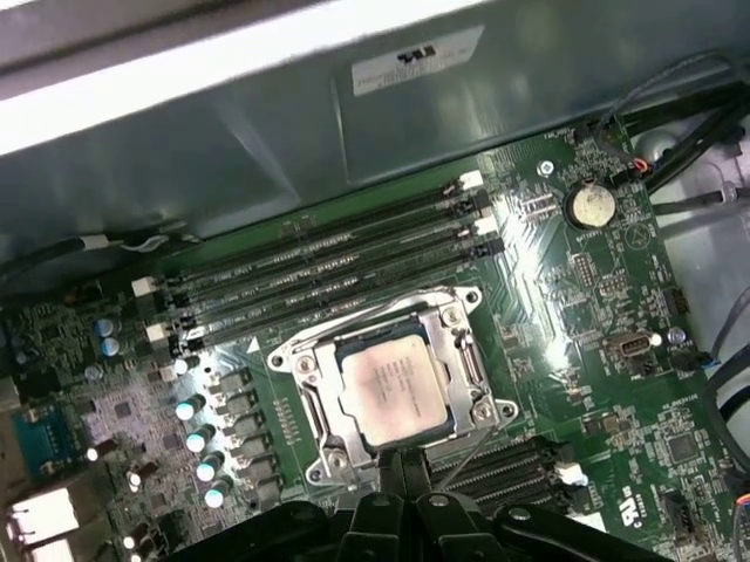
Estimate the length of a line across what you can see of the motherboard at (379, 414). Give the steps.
Physical span ≈ 28.2 cm
Opposite edges: (112, 487), (689, 331)
Span in pixels = √((689 - 112)² + (487 - 331)²) = 598 px
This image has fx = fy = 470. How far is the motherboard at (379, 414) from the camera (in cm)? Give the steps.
Depth = focal length · physical span / span in pixels = 470 · 28.2 / 598 = 22.2 cm
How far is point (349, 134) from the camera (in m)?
0.142
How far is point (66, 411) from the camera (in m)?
0.213
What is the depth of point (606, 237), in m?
0.220
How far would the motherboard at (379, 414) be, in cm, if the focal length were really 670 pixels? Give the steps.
Depth = focal length · physical span / span in pixels = 670 · 28.2 / 598 = 31.6 cm
